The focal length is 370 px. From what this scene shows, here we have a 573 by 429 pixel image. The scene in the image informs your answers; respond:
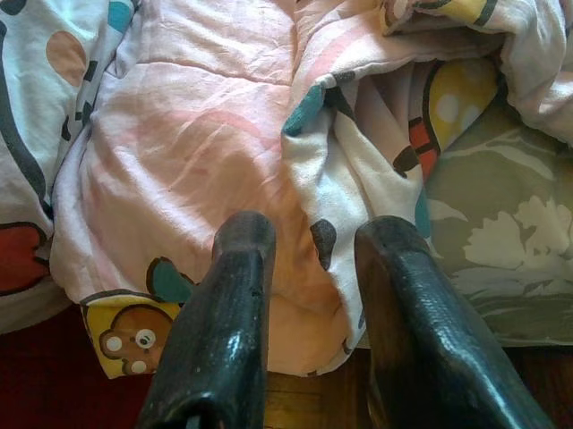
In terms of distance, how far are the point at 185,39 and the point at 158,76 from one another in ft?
0.121

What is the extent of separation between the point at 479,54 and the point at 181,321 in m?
0.213

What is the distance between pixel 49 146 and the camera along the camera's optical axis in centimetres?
23.0

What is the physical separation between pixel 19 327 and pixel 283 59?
0.286 metres

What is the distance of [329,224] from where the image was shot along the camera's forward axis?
0.504ft

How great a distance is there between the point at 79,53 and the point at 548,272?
1.116 feet

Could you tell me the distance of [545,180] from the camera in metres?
0.213

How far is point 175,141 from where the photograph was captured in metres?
0.230

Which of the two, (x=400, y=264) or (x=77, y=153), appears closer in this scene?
(x=400, y=264)

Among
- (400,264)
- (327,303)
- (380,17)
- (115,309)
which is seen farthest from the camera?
(115,309)

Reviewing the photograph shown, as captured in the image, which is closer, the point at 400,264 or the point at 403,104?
the point at 400,264

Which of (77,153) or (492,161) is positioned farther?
(77,153)

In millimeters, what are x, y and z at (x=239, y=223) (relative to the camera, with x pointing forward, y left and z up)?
(97, 12, -3)

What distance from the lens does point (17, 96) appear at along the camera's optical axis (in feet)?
0.735

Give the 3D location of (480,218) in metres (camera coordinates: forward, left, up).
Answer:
(0.222, -0.121, -0.003)

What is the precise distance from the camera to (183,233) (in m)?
0.223

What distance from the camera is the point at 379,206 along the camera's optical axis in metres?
0.169

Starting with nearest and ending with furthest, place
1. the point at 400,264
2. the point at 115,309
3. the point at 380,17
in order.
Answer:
the point at 400,264, the point at 380,17, the point at 115,309

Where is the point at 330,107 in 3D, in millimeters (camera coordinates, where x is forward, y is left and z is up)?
(166, -21, 49)

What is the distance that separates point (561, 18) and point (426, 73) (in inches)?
2.47

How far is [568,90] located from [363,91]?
0.109 meters

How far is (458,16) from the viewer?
15.0 centimetres

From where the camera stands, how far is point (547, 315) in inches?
10.71
